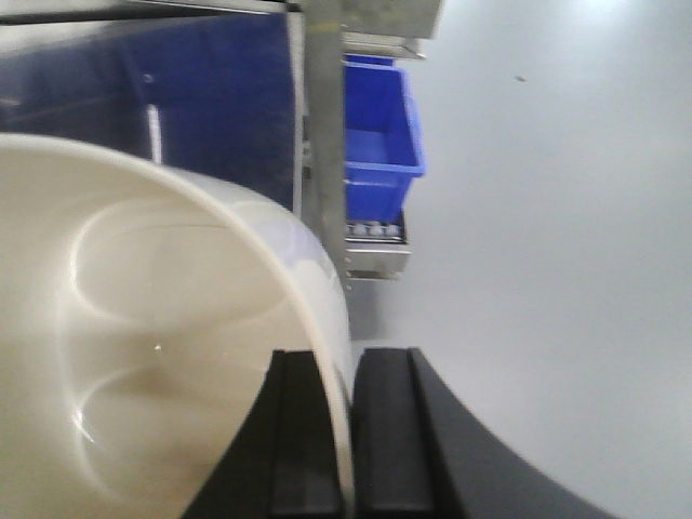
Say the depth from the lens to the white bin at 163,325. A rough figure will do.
7 in
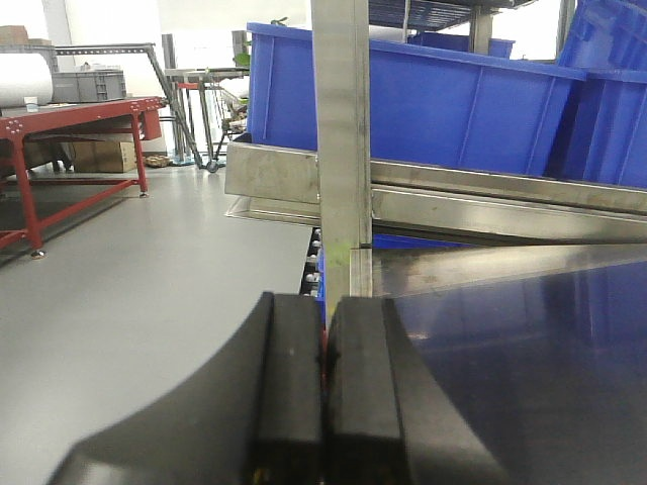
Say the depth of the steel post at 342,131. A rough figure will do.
23 in
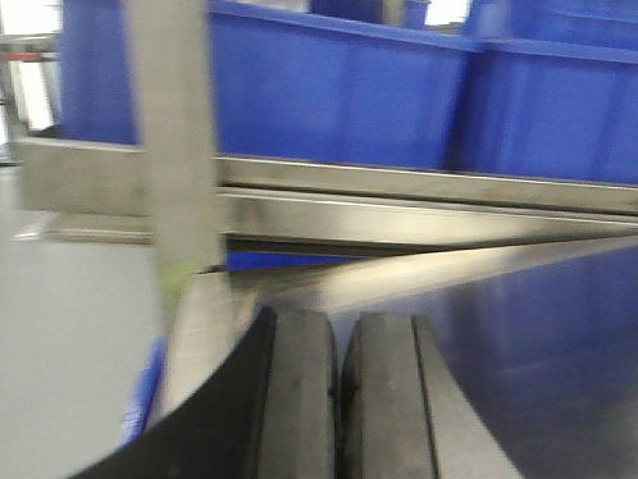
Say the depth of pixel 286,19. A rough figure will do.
27 in
